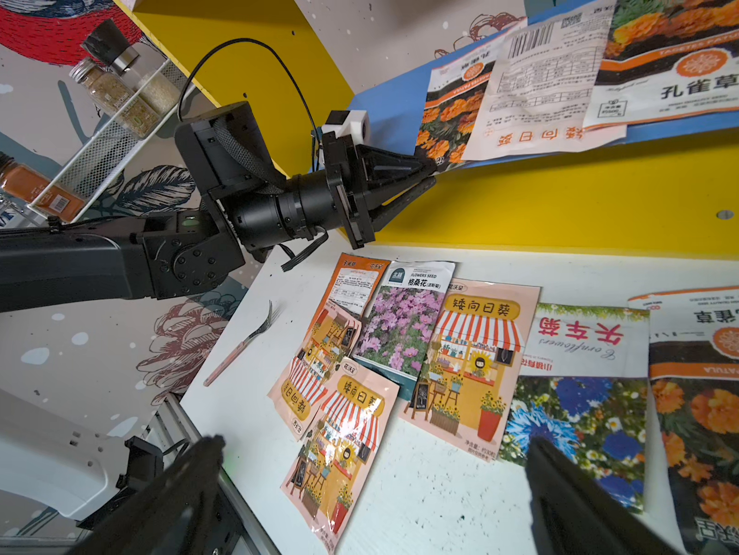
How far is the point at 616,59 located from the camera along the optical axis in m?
0.235

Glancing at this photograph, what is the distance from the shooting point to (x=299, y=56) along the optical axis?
1.529 ft

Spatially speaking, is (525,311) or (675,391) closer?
(675,391)

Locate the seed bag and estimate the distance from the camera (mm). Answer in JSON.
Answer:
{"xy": [447, 114], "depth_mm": 337}

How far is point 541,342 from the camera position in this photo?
307 millimetres

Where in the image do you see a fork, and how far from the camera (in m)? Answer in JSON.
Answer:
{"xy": [244, 345], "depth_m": 0.612}

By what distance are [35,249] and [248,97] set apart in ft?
0.963

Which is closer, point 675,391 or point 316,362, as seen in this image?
point 675,391

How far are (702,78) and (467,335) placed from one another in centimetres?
25.9

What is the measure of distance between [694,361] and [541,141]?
0.639ft

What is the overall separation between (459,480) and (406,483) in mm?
56

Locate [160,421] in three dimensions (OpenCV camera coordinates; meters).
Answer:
(-0.447, 0.286, 0.664)

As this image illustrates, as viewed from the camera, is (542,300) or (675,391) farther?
(542,300)

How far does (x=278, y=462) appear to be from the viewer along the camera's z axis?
428 millimetres

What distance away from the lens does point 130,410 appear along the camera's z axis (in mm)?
659

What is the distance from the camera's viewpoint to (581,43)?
26.5 centimetres

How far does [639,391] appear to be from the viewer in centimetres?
24.9

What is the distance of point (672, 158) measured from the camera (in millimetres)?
315

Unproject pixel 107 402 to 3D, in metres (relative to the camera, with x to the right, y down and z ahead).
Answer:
(-0.530, 0.235, 0.629)

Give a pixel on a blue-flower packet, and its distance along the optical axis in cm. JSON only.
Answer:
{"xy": [581, 422], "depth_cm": 25.9}
